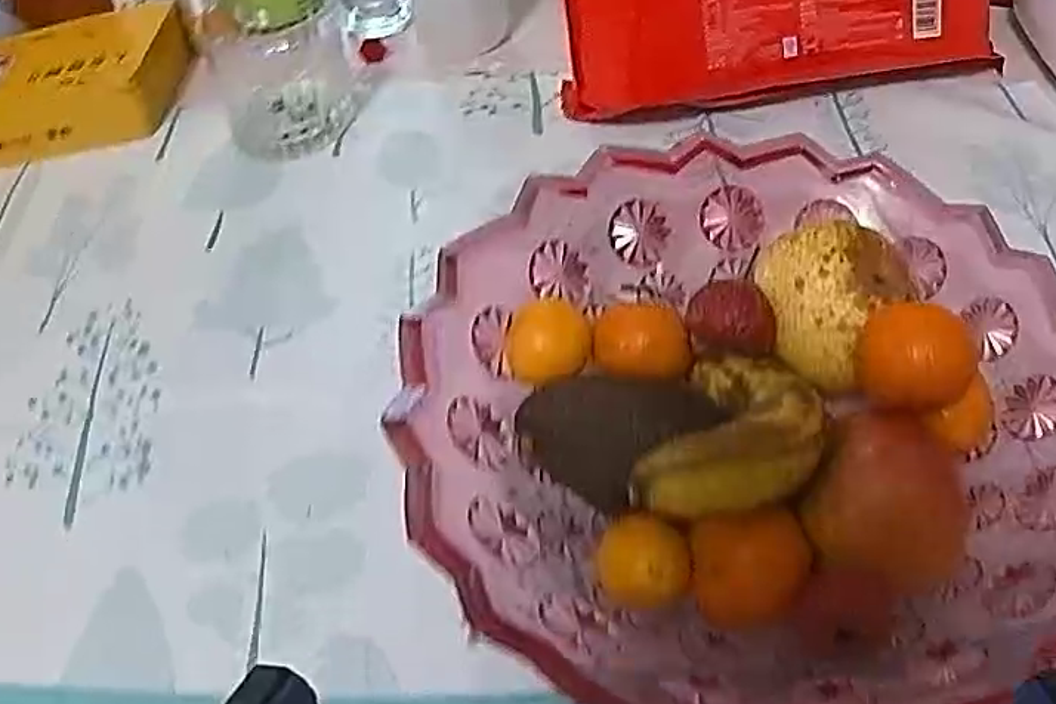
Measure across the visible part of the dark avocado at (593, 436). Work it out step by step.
Real span ≈ 5.2 cm
Endpoints: (548, 478), (657, 380)
Apparent span = √((657 - 548)² + (478 - 380)²) = 147 px
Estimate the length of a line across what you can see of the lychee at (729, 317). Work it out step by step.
Real span ≈ 3.5 cm
Endpoints: (684, 317), (774, 317)
Apparent span = 774 - 684 = 90 px
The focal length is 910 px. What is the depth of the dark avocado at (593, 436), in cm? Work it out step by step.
Depth = focal length · real span / apparent span = 910 · 5.2 / 147 = 32.2 cm
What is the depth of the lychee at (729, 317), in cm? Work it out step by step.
Depth = focal length · real span / apparent span = 910 · 3.5 / 90 = 35.4 cm
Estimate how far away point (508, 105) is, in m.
0.515
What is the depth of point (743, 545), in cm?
30.2
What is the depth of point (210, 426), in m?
0.375
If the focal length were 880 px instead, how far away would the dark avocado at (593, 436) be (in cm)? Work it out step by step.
Depth = focal length · real span / apparent span = 880 · 5.2 / 147 = 31.1 cm
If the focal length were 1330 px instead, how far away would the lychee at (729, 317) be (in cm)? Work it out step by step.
Depth = focal length · real span / apparent span = 1330 · 3.5 / 90 = 51.7 cm
